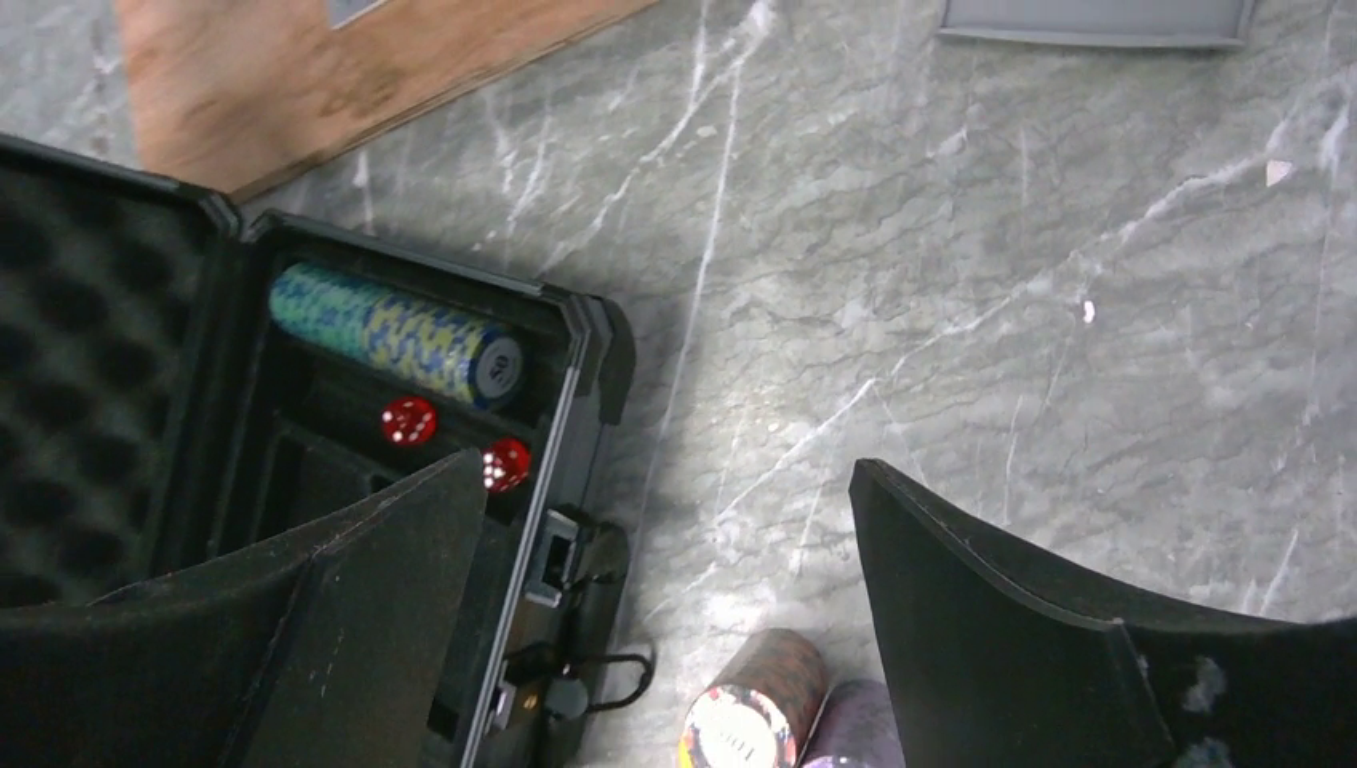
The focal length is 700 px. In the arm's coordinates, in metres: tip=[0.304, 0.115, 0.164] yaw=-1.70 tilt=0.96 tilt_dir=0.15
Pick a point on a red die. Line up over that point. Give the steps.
Red die: at (407, 416)
Going straight down, the gripper lands at: (816, 439)
Offset right in the image: about -0.190 m
Offset up in the image: about 0.009 m
Image right, in the arm's axes = (cos(yaw), sin(yaw)) = (cos(-1.70), sin(-1.70)) = (-0.129, -0.992)
Image up, in the arm's axes = (-sin(yaw), cos(yaw)) = (0.992, -0.129)
Move = offset right * image right + offset up * image up = -0.190 * (-0.129, -0.992) + 0.009 * (0.992, -0.129) = (0.033, 0.187) m
New position = tip + move = (0.304, 0.115) + (0.033, 0.187) = (0.337, 0.302) m
Distance to move = sqrt(0.033^2 + 0.187^2) = 0.190 m
Lined up to begin with (within 0.02 m)? 0.190 >= 0.02, so no
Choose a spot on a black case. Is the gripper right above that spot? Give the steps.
Black case: at (191, 439)
Going straight down, the gripper lands at: (816, 439)
Offset right in the image: about -0.317 m
Offset up in the image: about -0.004 m
Image right, in the arm's axes = (cos(yaw), sin(yaw)) = (cos(-1.70), sin(-1.70)) = (-0.129, -0.992)
Image up, in the arm's axes = (-sin(yaw), cos(yaw)) = (0.992, -0.129)
Move = offset right * image right + offset up * image up = -0.317 * (-0.129, -0.992) + (-0.004) * (0.992, -0.129) = (0.037, 0.315) m
New position = tip + move = (0.304, 0.115) + (0.037, 0.315) = (0.341, 0.430) m
Distance to move = sqrt(0.037^2 + 0.315^2) = 0.317 m
Lined up (within 0.02 m)? 0.317 >= 0.02, so no
